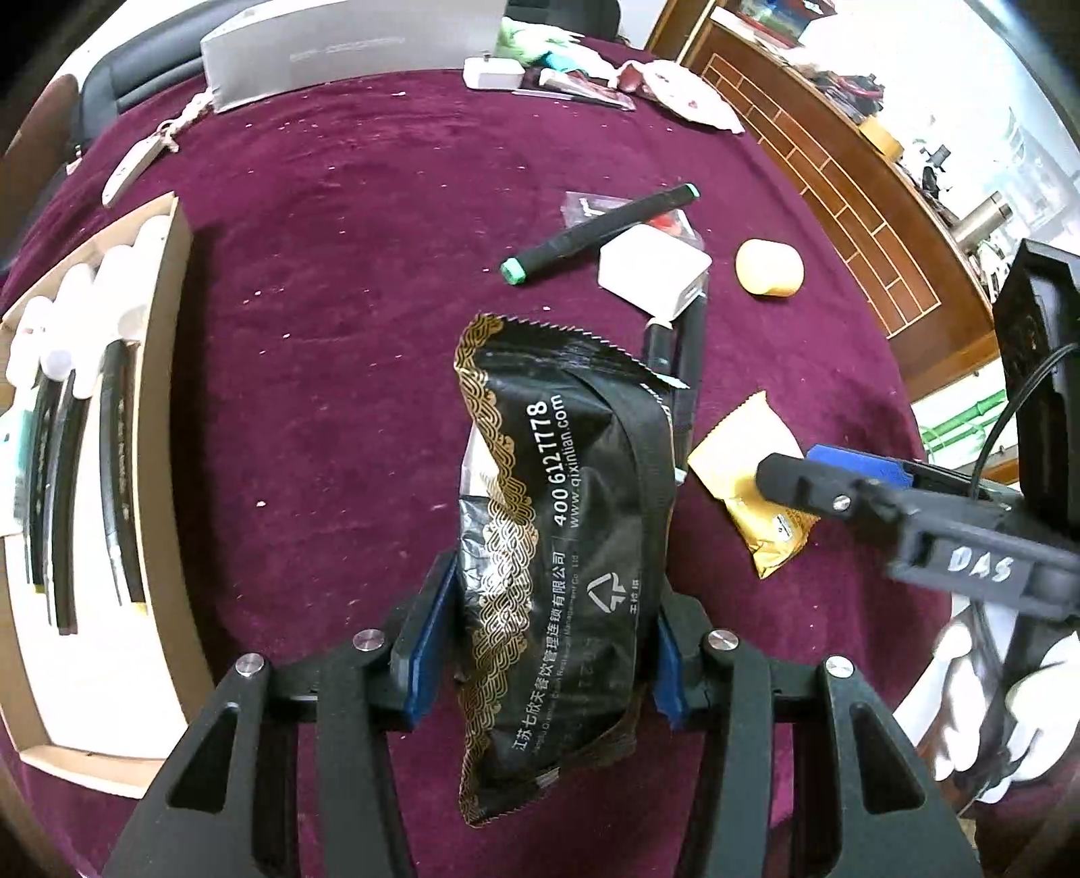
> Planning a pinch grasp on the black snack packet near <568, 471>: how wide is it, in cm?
4.9 cm
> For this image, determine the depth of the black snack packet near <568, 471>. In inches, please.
3.3 in
